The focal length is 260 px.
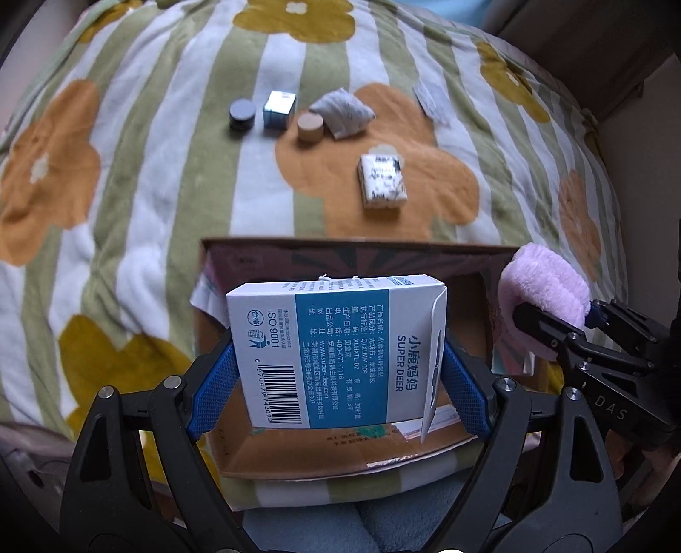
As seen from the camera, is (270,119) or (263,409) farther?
(270,119)

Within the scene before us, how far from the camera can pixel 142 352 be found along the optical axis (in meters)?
0.235

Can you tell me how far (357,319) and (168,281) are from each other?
263 millimetres

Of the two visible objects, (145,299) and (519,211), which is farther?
(519,211)

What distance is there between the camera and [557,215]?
0.361m

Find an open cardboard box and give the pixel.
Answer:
(341, 451)

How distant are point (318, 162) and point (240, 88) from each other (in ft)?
0.626

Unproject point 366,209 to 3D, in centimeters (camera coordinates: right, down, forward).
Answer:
(3.0, -6.8, 30.6)

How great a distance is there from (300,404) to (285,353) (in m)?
0.024

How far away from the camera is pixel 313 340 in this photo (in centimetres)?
9.4

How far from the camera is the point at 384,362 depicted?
0.313ft

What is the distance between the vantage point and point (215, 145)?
30.4 cm

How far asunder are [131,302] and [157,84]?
369 millimetres

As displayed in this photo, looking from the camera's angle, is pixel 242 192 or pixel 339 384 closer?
pixel 339 384

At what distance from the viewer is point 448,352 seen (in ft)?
0.304

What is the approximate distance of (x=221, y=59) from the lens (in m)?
0.309

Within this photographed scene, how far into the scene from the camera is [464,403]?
0.075m

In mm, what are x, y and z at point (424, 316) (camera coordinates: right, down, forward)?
(31, 19, 94)
